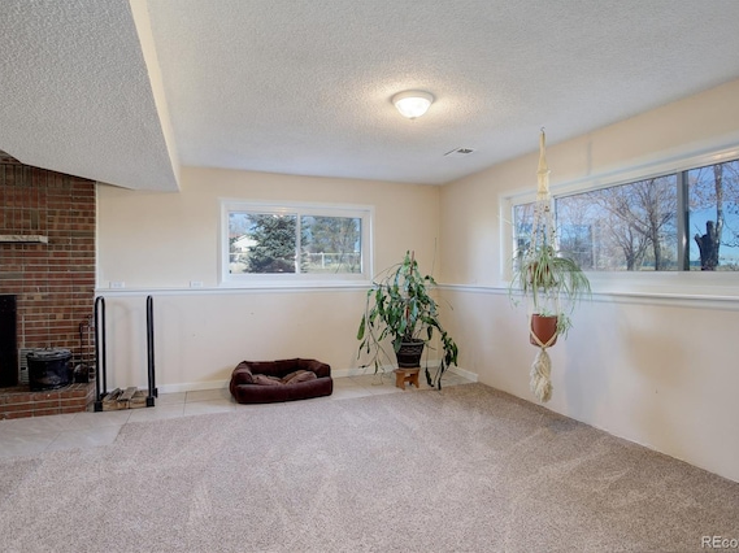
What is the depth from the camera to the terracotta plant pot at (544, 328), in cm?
292.4
